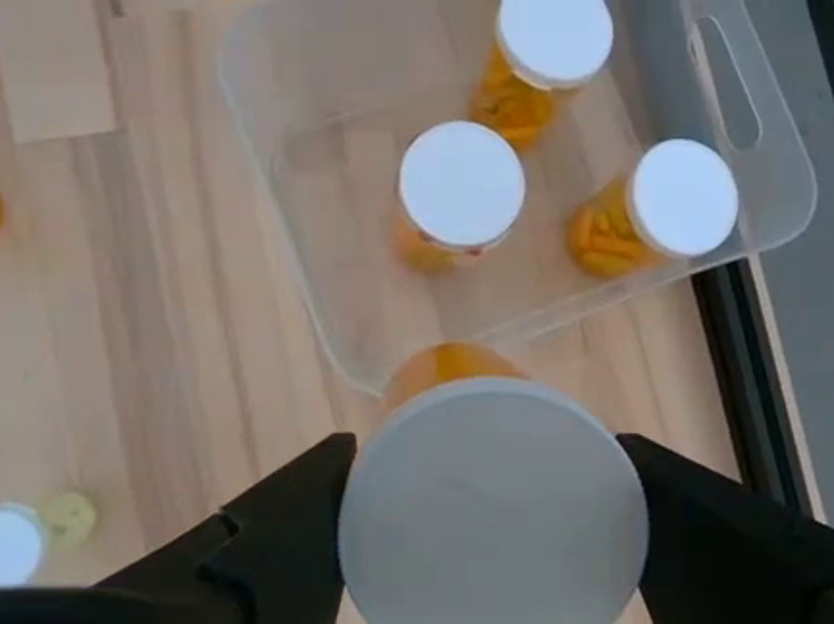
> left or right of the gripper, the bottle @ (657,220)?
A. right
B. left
A
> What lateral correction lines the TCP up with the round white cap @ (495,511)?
left: 0.1 inches
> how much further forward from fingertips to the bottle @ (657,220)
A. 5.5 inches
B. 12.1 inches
A
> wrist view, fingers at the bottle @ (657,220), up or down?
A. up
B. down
A
